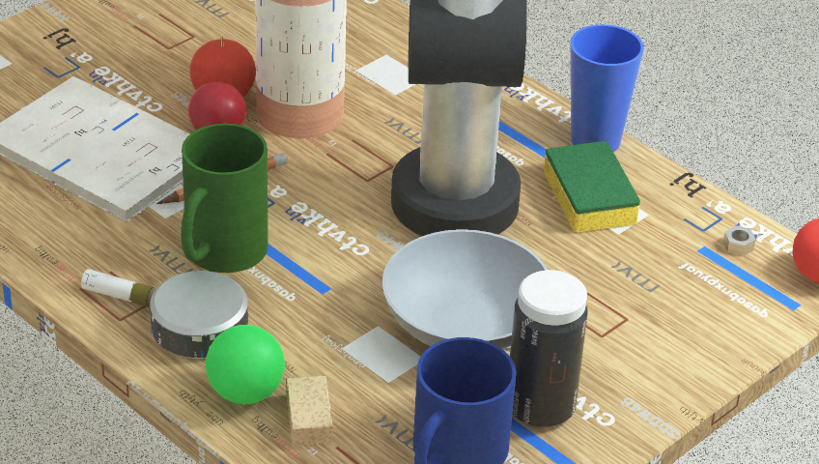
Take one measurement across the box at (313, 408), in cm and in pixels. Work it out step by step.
Actual size ≈ 3.4 cm
Edges: (289, 412), (329, 407)
Size in the image = √((329 − 289)² + (412 − 407)²) = 40 px
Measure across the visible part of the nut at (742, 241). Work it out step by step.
Actual size ≈ 2.9 cm
Edges: (723, 237), (754, 244)
Size in the image = √((754 − 723)² + (244 − 237)²) = 32 px
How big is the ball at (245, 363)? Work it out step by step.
Actual size ≈ 6.5 cm
Edges: (245, 325), (245, 403)
Size in the image = 403 − 325 = 78 px
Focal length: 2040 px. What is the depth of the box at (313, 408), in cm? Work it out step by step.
Depth = focal length × actual size ÷ size in the image = 2040 × 3.4 ÷ 40 = 173.4 cm
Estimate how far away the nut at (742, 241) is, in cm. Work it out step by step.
Depth = focal length × actual size ÷ size in the image = 2040 × 2.9 ÷ 32 = 184.9 cm
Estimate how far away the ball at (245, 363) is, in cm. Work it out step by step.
Depth = focal length × actual size ÷ size in the image = 2040 × 6.5 ÷ 78 = 170.0 cm
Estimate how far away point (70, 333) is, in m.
1.79
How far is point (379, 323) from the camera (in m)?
1.81
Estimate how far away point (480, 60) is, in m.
1.79
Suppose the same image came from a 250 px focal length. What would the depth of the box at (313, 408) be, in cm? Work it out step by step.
Depth = focal length × actual size ÷ size in the image = 250 × 3.4 ÷ 40 = 21.2 cm
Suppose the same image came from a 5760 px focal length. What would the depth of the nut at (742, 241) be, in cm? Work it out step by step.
Depth = focal length × actual size ÷ size in the image = 5760 × 2.9 ÷ 32 = 522.0 cm
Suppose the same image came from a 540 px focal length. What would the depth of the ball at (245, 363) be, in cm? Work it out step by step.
Depth = focal length × actual size ÷ size in the image = 540 × 6.5 ÷ 78 = 45.0 cm
